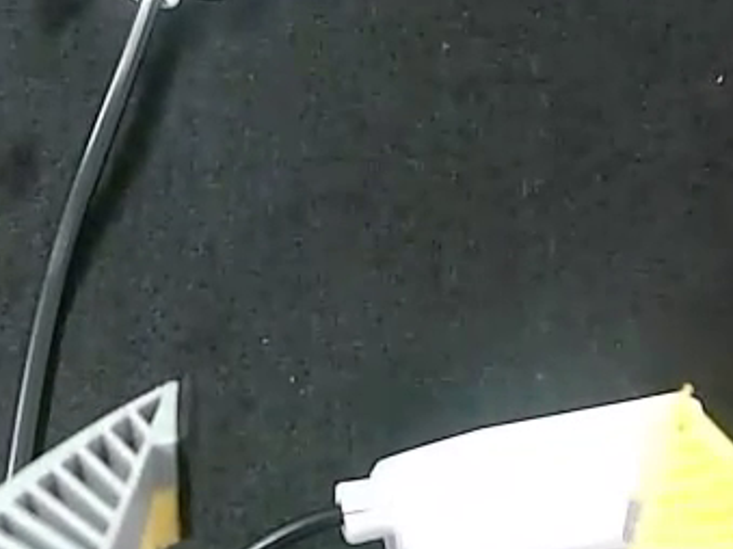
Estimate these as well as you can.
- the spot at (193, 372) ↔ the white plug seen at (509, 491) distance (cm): 6.3
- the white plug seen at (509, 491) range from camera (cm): 15.7
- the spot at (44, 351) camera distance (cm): 18.6
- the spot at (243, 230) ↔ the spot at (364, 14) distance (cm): 5.5
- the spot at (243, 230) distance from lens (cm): 19.5
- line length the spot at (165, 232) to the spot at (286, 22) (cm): 5.4
